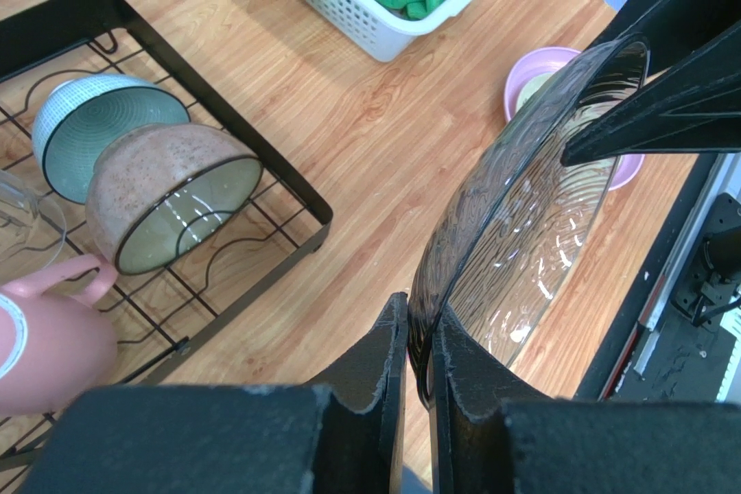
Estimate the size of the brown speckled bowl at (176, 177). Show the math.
Physical size ≈ 11.1 cm
Opposite edges: (92, 236), (234, 138)
Apparent size = √((234 - 92)² + (236 - 138)²) = 173 px
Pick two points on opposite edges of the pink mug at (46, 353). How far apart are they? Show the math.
Physical size ≈ 9.0 cm
Opposite edges: (46, 267), (46, 412)
Apparent size = 412 - 267 = 145 px
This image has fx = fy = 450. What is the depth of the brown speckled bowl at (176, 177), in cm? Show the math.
Depth = focal length × physical size / apparent size = 450 × 11.1 / 173 = 28.9 cm
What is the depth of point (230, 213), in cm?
39.7
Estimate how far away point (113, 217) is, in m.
0.277
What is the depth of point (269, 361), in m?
0.393
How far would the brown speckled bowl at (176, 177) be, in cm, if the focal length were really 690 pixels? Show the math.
Depth = focal length × physical size / apparent size = 690 × 11.1 / 173 = 44.3 cm
